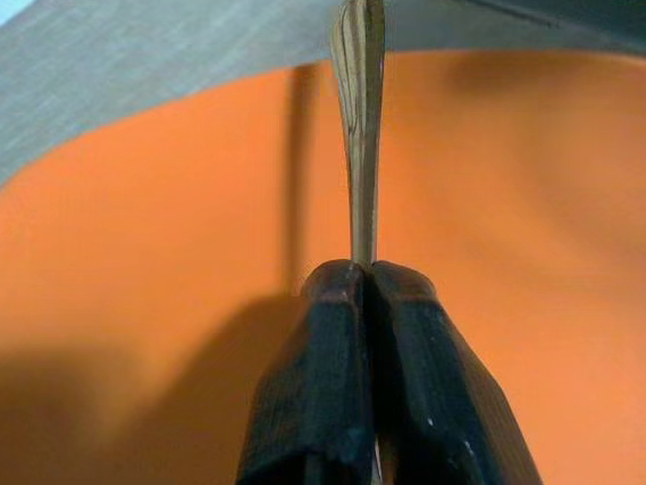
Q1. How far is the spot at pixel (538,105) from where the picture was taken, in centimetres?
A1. 13.1 cm

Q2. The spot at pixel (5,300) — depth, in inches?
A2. 5.4 in

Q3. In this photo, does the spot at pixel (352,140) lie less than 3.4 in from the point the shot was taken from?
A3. Nope

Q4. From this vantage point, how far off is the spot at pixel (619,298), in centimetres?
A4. 10.7 cm

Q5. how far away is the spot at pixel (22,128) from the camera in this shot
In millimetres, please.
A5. 198 mm

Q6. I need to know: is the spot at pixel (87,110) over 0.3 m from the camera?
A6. Nope

